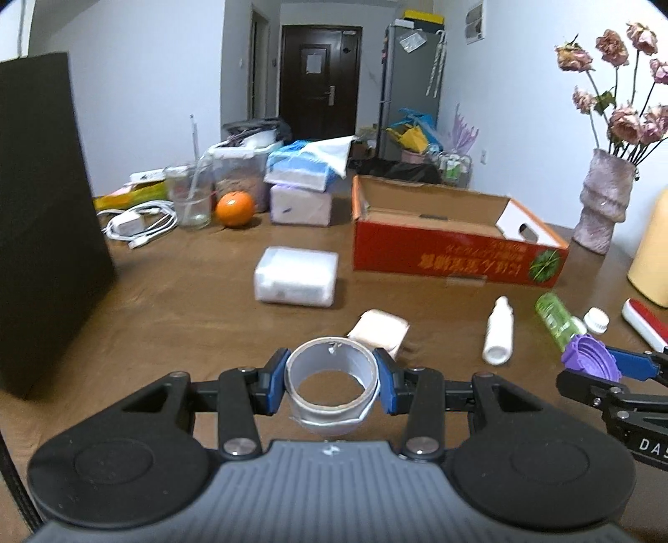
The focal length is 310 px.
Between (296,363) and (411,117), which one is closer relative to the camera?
(296,363)

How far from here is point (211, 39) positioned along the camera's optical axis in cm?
193.7

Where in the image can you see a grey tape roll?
[332,376]

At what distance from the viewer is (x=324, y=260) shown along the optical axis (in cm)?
35.3

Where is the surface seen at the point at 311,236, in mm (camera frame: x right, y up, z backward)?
(-34, 67, -491)

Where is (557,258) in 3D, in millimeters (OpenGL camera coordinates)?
(333, 30, -374)

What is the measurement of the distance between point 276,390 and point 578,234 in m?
0.81

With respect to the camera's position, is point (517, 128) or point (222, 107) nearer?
point (517, 128)

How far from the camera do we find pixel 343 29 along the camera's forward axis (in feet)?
11.60

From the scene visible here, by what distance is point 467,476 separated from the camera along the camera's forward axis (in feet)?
0.15

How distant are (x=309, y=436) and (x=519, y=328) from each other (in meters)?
0.27

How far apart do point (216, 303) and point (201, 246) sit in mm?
154

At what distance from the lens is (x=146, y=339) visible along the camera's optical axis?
0.28m

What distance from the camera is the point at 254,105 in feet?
11.25

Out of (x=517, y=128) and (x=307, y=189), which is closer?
(x=307, y=189)

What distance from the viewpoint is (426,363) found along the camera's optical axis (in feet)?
0.92

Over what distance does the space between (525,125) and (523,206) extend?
1.15 meters

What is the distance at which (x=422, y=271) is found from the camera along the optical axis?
1.331 feet
